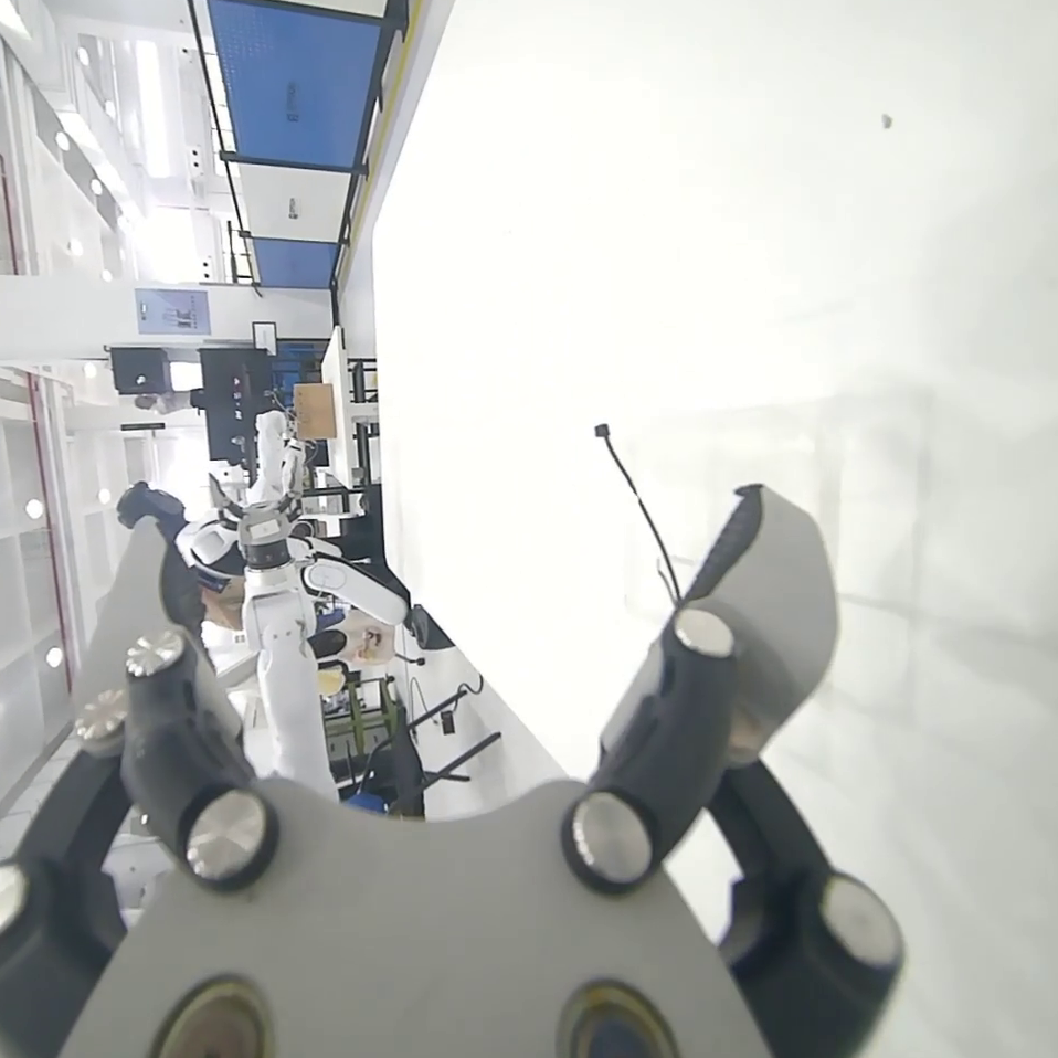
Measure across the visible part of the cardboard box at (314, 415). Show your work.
True span ≈ 23.3 cm
Endpoints: (312, 384), (316, 439)
Span in the image = √((316 − 312)² + (439 − 384)²) = 55 px
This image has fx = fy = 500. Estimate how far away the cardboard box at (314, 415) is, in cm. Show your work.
Distance = focal length × true span ÷ span in the image = 500 × 23.3 ÷ 55 = 211.8 cm
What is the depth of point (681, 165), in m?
0.191
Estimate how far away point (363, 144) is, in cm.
319.3
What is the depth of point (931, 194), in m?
0.118
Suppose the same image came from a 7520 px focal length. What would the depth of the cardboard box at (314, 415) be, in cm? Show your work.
Distance = focal length × true span ÷ span in the image = 7520 × 23.3 ÷ 55 = 3185.7 cm
